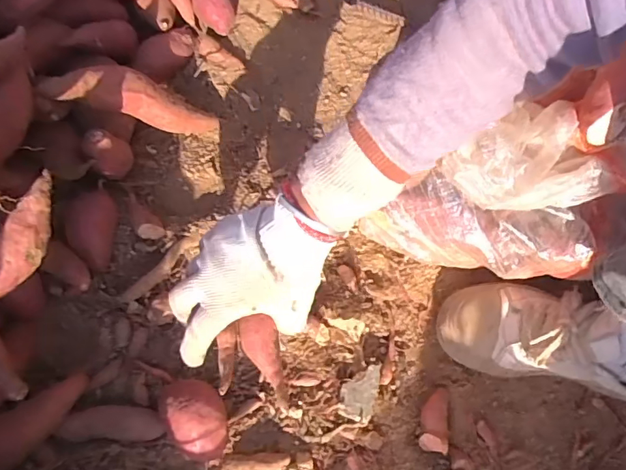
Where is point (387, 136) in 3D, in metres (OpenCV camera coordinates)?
(0.047, -0.062, 0.312)

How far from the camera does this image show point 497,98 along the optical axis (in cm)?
29.4

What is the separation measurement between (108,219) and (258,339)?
8.98 inches

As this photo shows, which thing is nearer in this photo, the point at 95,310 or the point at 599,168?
the point at 599,168

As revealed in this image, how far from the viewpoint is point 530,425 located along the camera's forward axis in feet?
1.67

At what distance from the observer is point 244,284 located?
371mm

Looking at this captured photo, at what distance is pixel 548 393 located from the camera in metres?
0.52

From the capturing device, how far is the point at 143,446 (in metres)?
0.46

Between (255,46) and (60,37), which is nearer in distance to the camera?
(60,37)

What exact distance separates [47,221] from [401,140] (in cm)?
25.9

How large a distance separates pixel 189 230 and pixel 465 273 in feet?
1.02

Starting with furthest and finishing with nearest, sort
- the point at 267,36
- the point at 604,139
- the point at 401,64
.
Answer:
1. the point at 267,36
2. the point at 604,139
3. the point at 401,64

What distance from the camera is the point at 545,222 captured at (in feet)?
1.46

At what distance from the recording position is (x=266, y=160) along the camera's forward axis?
58.7 cm

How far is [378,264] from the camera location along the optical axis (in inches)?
22.13

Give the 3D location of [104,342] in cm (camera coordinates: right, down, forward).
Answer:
(-20.9, 10.8, 49.9)

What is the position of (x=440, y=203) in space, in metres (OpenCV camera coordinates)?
(0.123, -0.031, 0.479)

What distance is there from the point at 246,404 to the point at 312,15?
47.9 centimetres

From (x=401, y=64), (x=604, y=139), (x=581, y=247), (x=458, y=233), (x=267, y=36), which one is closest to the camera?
(x=401, y=64)

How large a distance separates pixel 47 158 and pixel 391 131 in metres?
0.38

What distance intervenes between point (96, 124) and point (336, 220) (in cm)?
32.8

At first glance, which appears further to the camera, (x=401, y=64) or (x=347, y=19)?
(x=347, y=19)

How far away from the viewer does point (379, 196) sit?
339 mm
